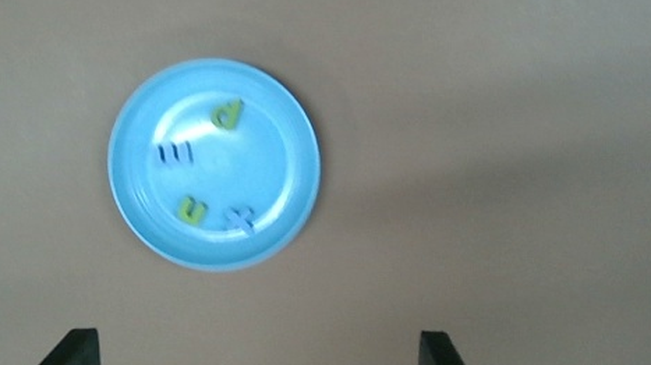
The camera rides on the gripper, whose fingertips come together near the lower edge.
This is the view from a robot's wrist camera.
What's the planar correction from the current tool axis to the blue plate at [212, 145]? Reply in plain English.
It's 6.9 cm left and 4.2 cm up.
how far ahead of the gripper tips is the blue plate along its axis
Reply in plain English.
37.1 cm along the approach axis.
